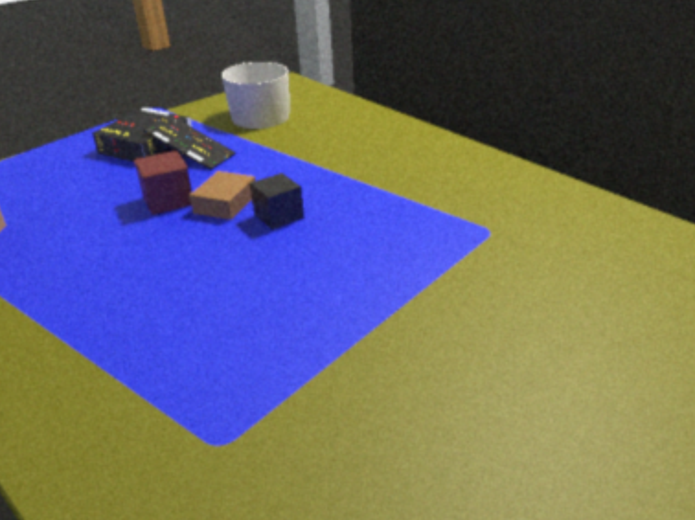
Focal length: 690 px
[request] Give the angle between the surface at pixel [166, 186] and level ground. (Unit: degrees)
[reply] 90 degrees
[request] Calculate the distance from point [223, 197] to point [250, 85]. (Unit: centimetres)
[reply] 26 cm
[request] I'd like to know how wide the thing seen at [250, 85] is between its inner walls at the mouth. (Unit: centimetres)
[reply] 9 cm
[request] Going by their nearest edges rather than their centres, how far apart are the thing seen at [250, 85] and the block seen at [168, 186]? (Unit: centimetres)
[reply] 19 cm
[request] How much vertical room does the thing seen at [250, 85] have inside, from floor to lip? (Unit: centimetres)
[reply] 6 cm
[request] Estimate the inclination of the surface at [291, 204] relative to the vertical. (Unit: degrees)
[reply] 0 degrees
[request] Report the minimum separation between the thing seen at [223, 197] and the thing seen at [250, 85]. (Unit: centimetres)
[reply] 19 cm
